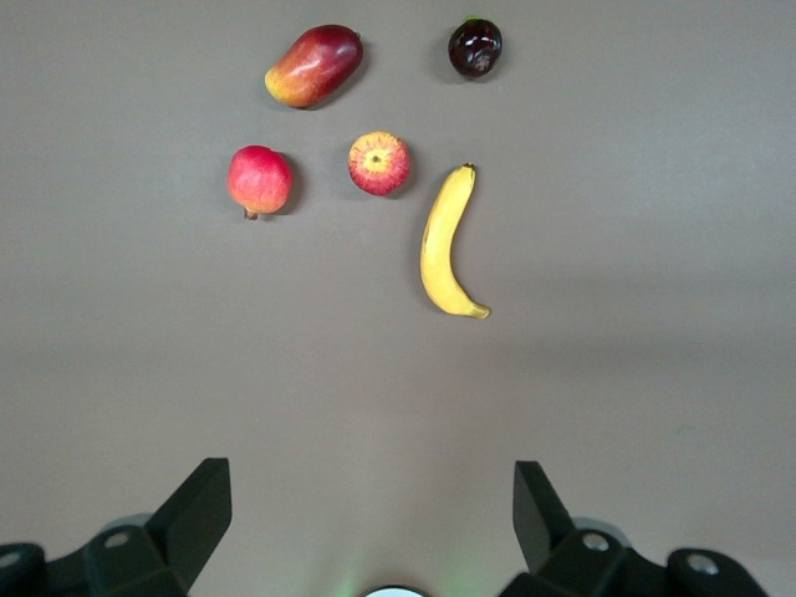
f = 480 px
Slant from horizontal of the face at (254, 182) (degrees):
3
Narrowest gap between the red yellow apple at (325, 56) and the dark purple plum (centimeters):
10
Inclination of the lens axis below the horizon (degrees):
79
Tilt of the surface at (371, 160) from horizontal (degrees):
3
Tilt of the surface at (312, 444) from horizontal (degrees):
0
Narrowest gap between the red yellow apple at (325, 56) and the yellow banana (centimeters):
16
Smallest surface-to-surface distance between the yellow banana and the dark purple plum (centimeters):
10
